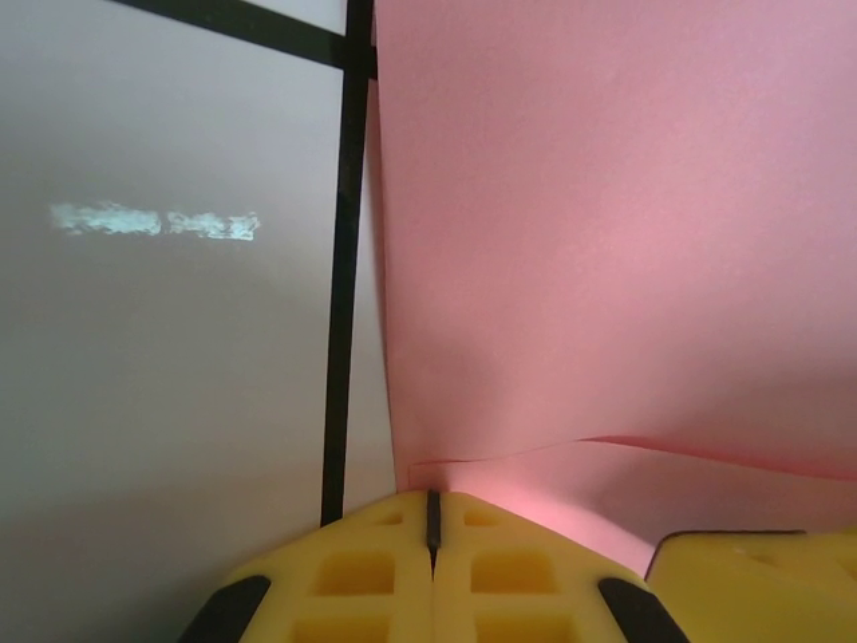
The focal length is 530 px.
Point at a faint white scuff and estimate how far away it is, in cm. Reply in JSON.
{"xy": [109, 217], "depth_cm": 5.1}
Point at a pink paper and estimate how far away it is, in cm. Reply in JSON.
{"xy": [620, 177], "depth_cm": 8.4}
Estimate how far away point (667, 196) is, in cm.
8.7
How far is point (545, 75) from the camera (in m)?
0.074
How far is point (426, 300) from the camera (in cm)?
7.9
